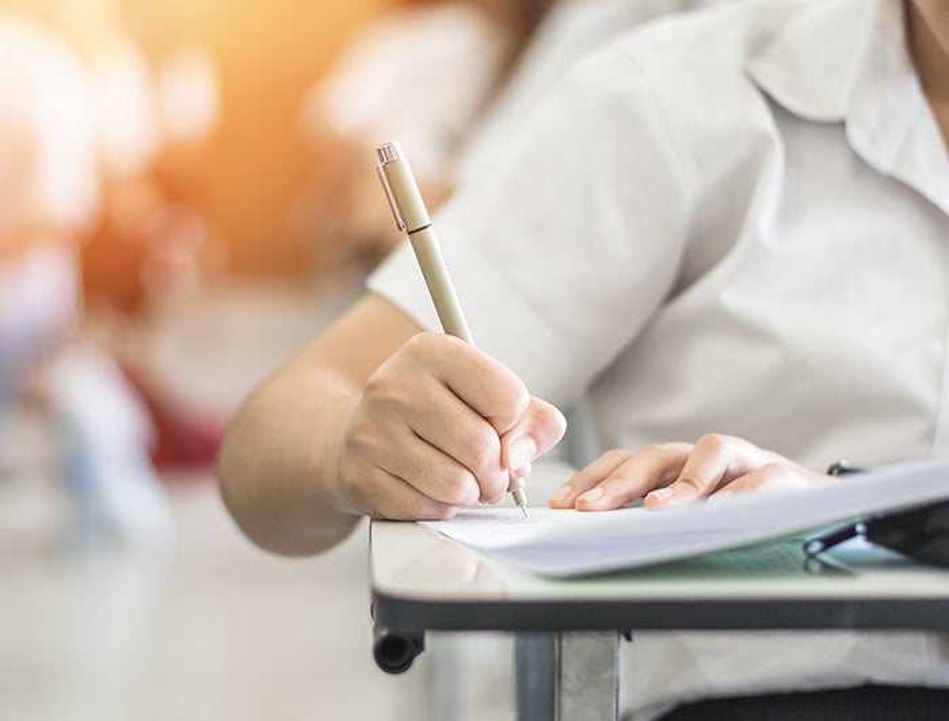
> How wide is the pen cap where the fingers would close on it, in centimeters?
1.0 cm
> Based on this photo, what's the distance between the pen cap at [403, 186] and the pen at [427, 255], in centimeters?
3.0 cm
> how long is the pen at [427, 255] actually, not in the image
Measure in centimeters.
14.1 cm
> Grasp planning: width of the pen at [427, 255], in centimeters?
0.9 cm
